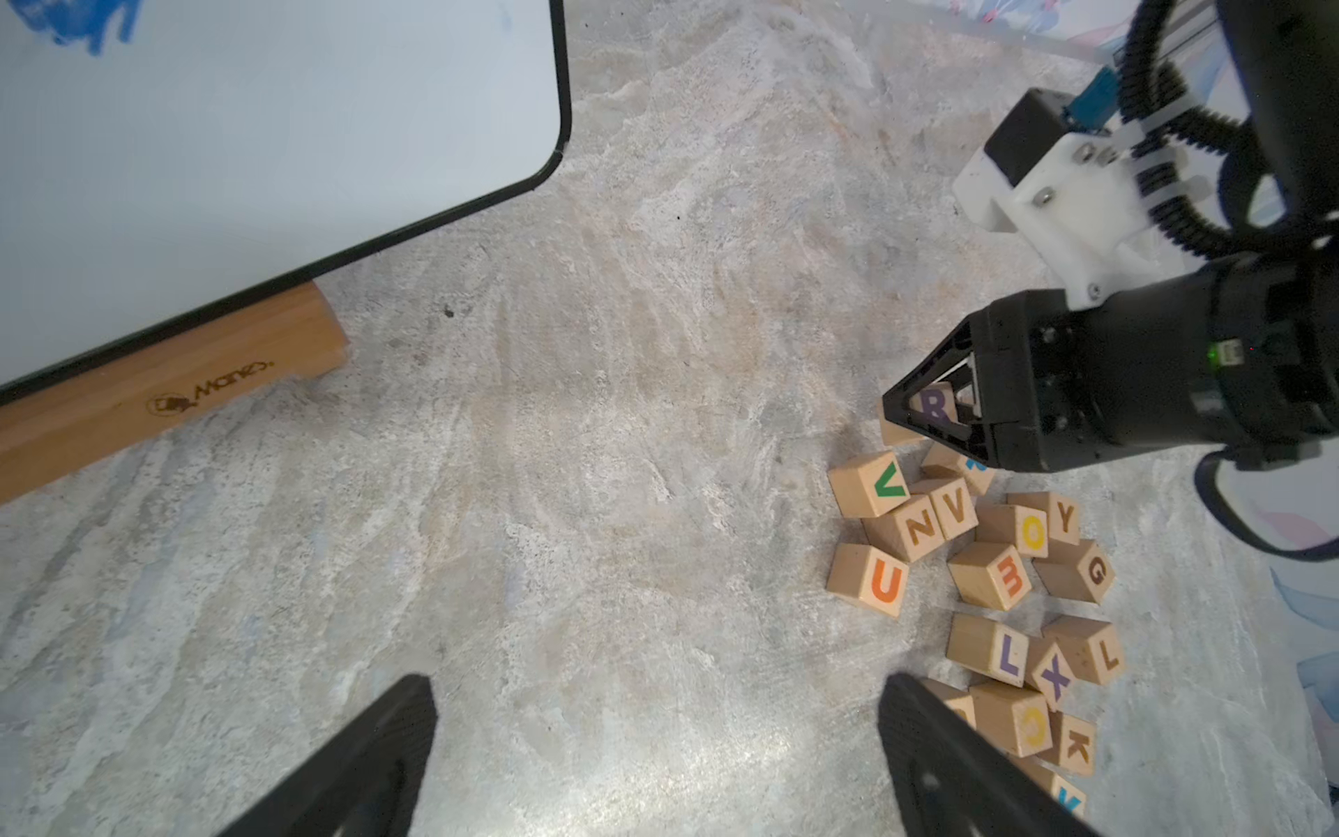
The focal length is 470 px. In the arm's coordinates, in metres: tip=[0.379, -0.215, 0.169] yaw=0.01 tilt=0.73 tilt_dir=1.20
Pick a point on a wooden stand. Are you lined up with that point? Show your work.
Wooden stand: at (164, 385)
Where the gripper would land, going straight down: (564, 592)
Offset right in the image ≈ -0.139 m
Offset up in the image ≈ 0.074 m
Image right, in the arm's axes = (cos(yaw), sin(yaw)) = (cos(0.01), sin(0.01)) = (1.000, 0.010)
Image up, in the arm's axes = (-sin(yaw), cos(yaw)) = (-0.010, 1.000)
Move = offset right × image right + offset up × image up = -0.139 × (1.000, 0.010) + 0.074 × (-0.010, 1.000) = (-0.140, 0.073) m
Target = tip + move = (0.379, -0.215) + (-0.140, 0.073) = (0.239, -0.142) m
Length of the move = √((-0.140)² + 0.073²) = 0.158 m
Lined up (within 0.02 m)? 0.158 ≥ 0.02, so no
